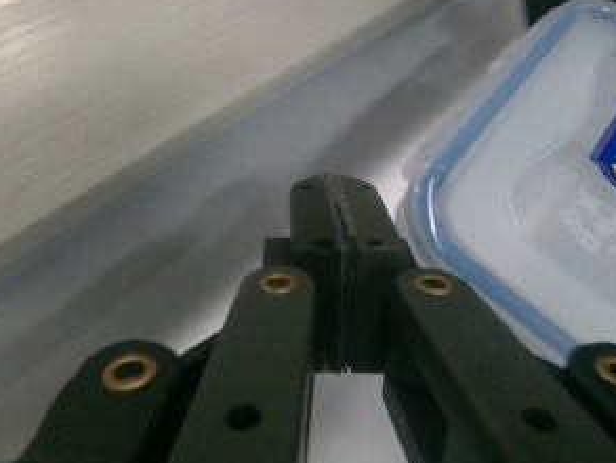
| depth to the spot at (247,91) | 0.142 m |
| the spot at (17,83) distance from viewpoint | 0.125 m |
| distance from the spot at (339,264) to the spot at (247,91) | 0.081 m |
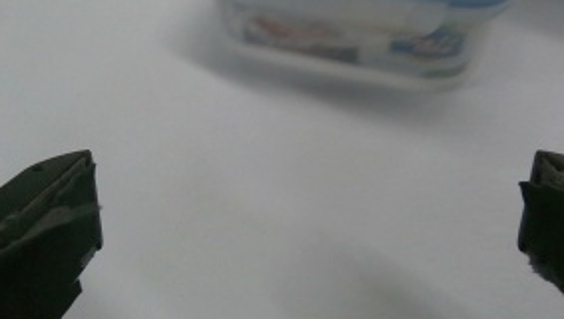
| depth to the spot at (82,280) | 0.147 m |
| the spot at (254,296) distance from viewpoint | 0.138 m |
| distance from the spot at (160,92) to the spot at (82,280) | 0.085 m |
